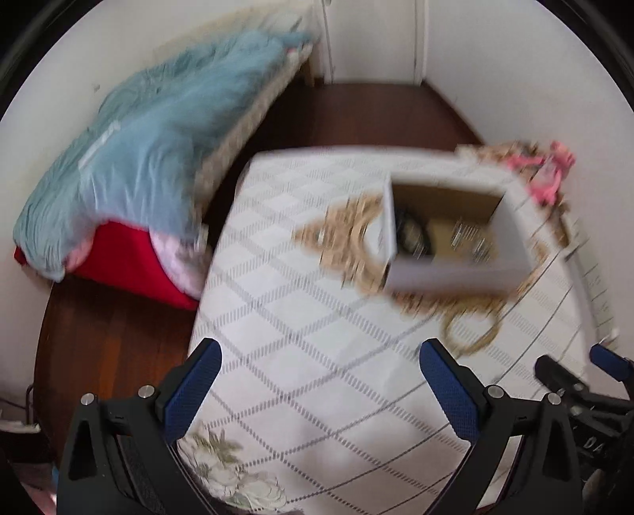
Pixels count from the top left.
<question>distance from camera to point (504, 399) in m? Number only.</question>
<answer>0.055</answer>
<question>Depth reading at the blue blanket at (151, 151) in m? Number only.</question>
<answer>0.304</answer>
<question>Which has the lower depth value, point (292, 92) or point (164, 283)?</question>
<answer>point (164, 283)</answer>
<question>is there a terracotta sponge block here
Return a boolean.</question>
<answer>false</answer>
<question>depth of the white quilted table at (317, 357)
In m, please. Number only.</question>
<answer>0.247</answer>
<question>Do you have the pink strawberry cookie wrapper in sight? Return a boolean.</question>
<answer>false</answer>
